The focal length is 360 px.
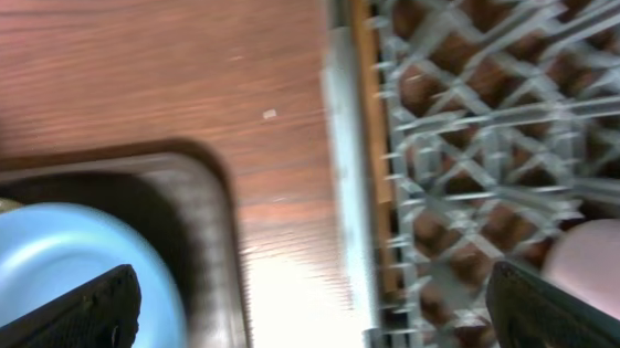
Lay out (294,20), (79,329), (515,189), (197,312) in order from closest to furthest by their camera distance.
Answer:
1. (79,329)
2. (515,189)
3. (294,20)
4. (197,312)

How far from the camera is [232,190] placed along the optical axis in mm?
297

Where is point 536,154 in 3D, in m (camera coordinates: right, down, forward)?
(0.162, -0.014, 0.257)

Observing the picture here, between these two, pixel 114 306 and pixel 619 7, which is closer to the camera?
pixel 114 306

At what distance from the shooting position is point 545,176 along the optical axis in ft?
0.853

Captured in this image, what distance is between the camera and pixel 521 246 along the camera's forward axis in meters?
0.268

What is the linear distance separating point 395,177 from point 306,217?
79 mm

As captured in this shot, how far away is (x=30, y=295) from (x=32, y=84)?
0.185 m

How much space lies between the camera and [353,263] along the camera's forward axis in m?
0.193

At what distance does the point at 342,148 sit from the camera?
0.623ft

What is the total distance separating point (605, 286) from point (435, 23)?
19.7 cm

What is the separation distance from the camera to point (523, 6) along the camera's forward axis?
25.0cm

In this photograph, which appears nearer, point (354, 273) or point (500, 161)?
point (354, 273)

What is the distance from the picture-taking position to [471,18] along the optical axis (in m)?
0.265

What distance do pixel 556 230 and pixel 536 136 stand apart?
0.225ft

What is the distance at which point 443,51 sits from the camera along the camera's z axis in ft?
0.872

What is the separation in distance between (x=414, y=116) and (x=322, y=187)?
0.090 metres

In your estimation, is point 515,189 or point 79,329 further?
point 515,189

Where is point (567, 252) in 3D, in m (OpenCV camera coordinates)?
(0.172, 0.052, 0.242)

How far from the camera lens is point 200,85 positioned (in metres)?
0.294

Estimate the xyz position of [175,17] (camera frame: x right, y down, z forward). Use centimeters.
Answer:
(-11.2, -13.0, 29.1)

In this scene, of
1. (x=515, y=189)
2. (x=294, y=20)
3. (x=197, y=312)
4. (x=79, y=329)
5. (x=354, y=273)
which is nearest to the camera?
(x=79, y=329)

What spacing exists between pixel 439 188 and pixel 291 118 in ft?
0.414
